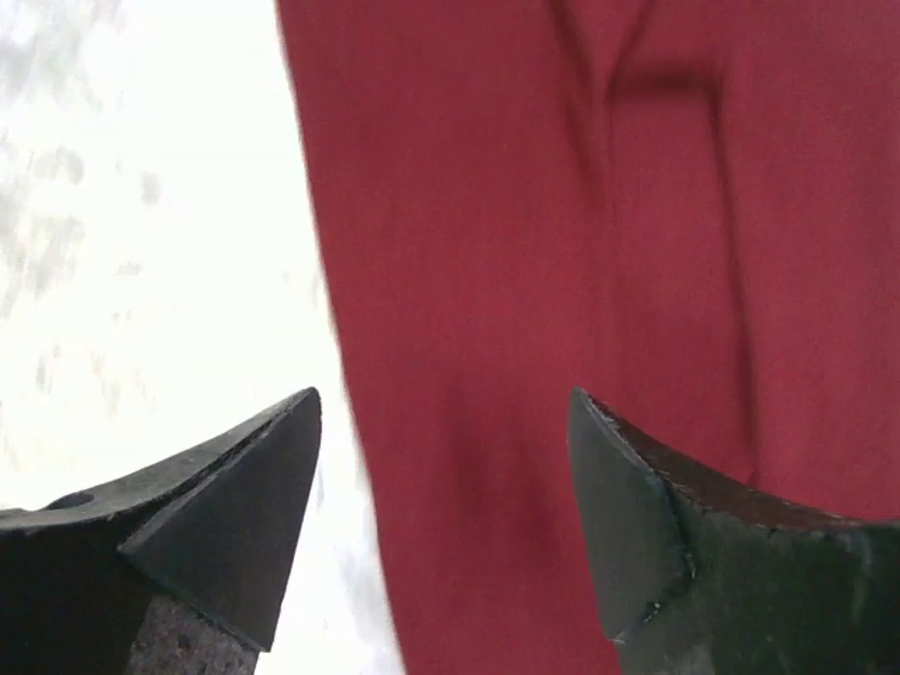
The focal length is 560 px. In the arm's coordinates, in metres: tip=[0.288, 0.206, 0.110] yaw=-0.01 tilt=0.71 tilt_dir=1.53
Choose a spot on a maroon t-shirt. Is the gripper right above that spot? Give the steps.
Maroon t-shirt: pixel (629, 200)
Going straight down, the gripper lands at: (446, 340)
Gap right in the picture ~ 0.077 m
Gap up in the picture ~ 0.061 m
Picture right, in the arm's axes = (cos(yaw), sin(yaw)) = (cos(-0.01), sin(-0.01)) = (1.000, -0.010)
Picture up, in the arm's axes = (-sin(yaw), cos(yaw)) = (0.010, 1.000)
Move = gap right * picture right + gap up * picture up = 0.077 * (1.000, -0.010) + 0.061 * (0.010, 1.000) = (0.078, 0.060) m
Target = tip + move = (0.288, 0.206) + (0.078, 0.060) = (0.366, 0.266) m
Distance to move = sqrt(0.078**2 + 0.060**2) = 0.098 m
Lined up (within 0.02 m)? 0.098 >= 0.02, so no
